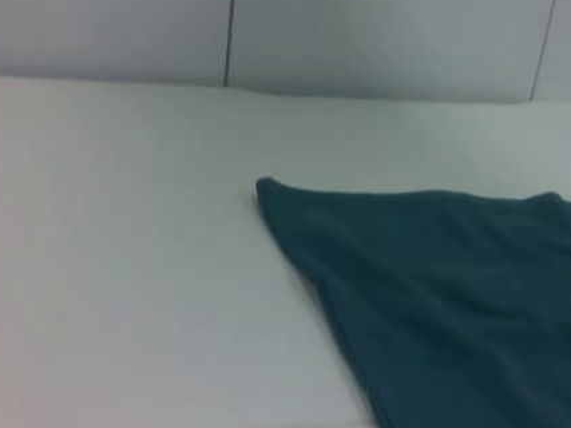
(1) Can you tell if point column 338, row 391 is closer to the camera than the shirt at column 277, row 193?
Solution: Yes.
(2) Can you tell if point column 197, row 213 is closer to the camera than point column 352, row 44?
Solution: Yes.
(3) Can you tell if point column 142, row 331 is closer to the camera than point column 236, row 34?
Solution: Yes.
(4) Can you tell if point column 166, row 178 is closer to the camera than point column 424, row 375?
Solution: No.
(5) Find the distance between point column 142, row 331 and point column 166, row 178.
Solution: 22.7 centimetres.
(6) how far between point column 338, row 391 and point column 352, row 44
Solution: 59.5 centimetres.
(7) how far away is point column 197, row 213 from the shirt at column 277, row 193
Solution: 6.4 centimetres.
